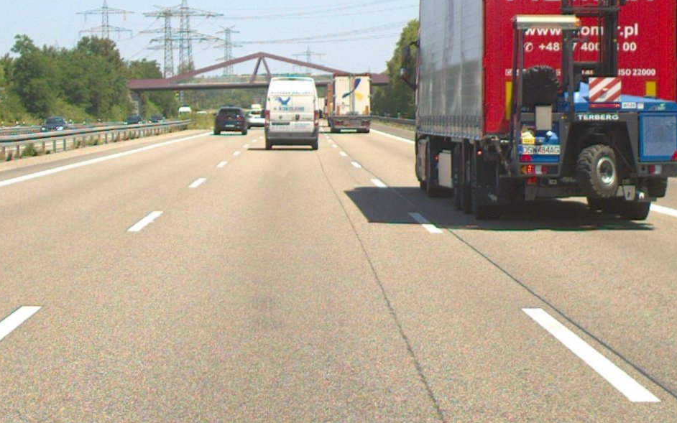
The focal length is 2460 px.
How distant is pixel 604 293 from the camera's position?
20.5m

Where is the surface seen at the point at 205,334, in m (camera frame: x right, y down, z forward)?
(-0.89, 0.82, 16.56)

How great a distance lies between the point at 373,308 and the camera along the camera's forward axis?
1881cm

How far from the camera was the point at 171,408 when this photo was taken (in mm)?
12400

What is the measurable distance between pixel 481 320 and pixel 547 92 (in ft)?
44.1

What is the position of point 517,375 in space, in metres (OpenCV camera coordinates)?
(1.02, 0.93, 14.12)

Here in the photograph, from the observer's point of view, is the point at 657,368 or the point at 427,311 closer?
the point at 657,368

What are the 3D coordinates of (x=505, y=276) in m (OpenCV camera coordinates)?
(1.51, 0.58, 22.36)

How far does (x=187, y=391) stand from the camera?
13381 millimetres

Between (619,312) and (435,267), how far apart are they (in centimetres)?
515

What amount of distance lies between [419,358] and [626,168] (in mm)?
14785

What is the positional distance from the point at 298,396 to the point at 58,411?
1.38m

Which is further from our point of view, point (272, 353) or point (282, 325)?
point (282, 325)

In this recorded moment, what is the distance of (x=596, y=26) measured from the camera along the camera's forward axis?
97.4 feet

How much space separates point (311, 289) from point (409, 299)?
1184 millimetres

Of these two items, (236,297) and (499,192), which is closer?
(236,297)

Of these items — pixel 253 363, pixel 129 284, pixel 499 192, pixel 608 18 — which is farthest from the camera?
pixel 499 192

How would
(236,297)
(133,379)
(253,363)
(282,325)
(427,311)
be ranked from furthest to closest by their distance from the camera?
1. (236,297)
2. (427,311)
3. (282,325)
4. (253,363)
5. (133,379)

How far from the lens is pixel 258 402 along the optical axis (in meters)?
12.8

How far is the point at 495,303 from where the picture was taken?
762 inches

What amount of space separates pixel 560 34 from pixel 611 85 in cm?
95

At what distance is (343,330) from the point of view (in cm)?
1692

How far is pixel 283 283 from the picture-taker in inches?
834
